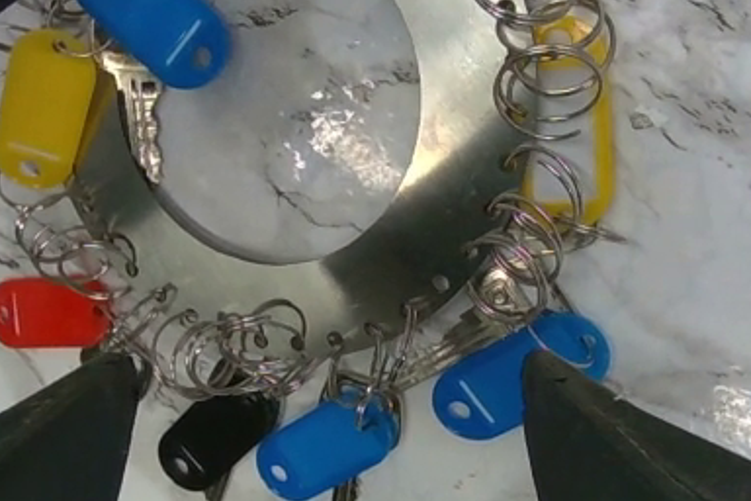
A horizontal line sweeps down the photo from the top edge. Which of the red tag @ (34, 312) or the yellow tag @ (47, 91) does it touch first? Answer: The yellow tag
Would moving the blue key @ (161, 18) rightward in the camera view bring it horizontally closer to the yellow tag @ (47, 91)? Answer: No
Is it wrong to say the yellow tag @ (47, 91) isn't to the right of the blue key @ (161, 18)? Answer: No
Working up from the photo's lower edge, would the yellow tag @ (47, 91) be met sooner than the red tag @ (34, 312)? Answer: No
